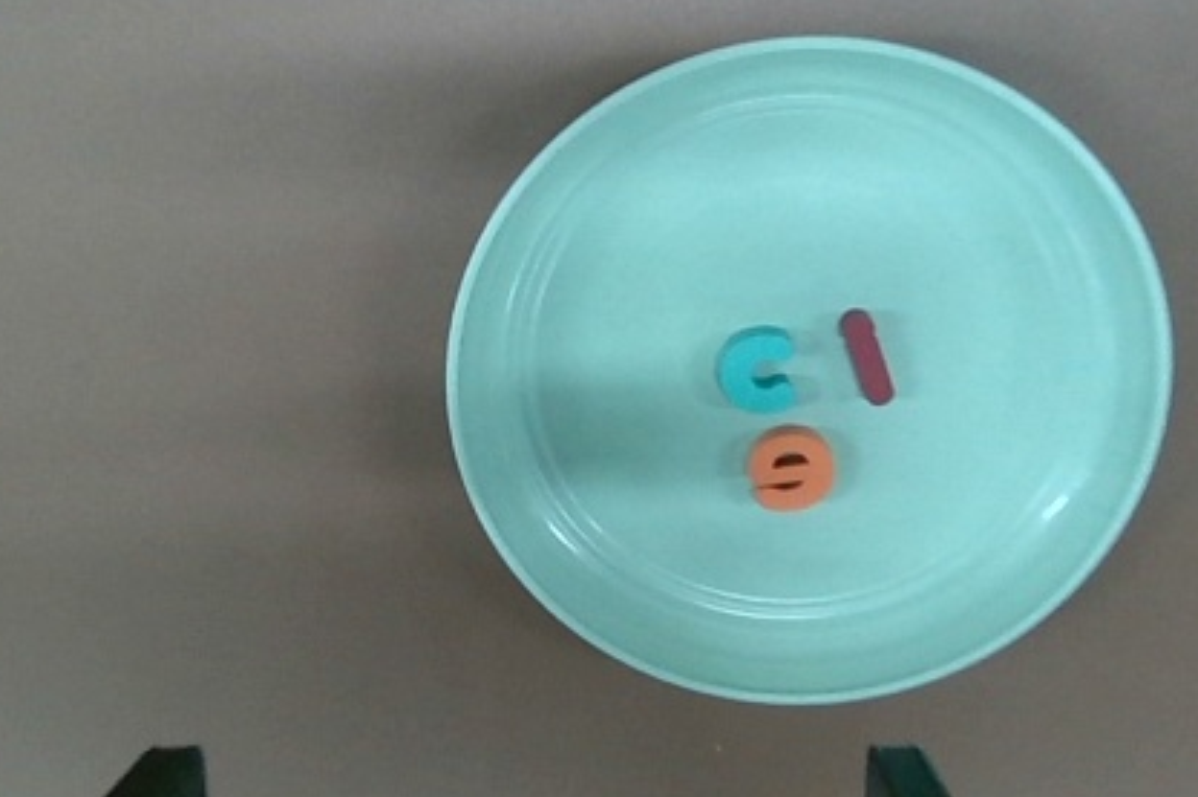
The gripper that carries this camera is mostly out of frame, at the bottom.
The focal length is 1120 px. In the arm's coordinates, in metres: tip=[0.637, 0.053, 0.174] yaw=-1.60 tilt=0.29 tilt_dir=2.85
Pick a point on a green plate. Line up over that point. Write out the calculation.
Green plate: at (977, 194)
Going straight down, the gripper lands at: (616, 354)
Offset right in the picture ≈ 0.100 m
Offset up in the picture ≈ 0.046 m
Picture right, in the arm's axes = (cos(yaw), sin(yaw)) = (cos(-1.60), sin(-1.60)) = (-0.029, -1.000)
Picture up, in the arm's axes = (-sin(yaw), cos(yaw)) = (1.000, -0.029)
Move = offset right * picture right + offset up * picture up = 0.100 * (-0.029, -1.000) + 0.046 * (1.000, -0.029) = (0.043, -0.101) m
Target = tip + move = (0.637, 0.053) + (0.043, -0.101) = (0.680, -0.048) m
Distance to move = sqrt(0.043^2 + (-0.101)^2) = 0.110 m
Lined up before the move (within 0.02 m)? 0.110 >= 0.02, so no
